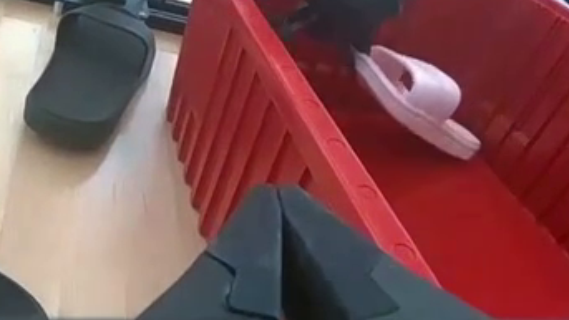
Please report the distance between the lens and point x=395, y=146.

Roughly 67.4 cm from the viewpoint.

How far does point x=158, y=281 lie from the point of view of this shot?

40.5 cm, roughly.

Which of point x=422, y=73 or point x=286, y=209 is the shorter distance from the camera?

Going with point x=286, y=209.

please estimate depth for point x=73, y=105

I'd estimate 46.8 cm.

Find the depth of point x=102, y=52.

Roughly 54.7 cm.

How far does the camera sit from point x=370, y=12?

Its depth is about 48.1 cm.

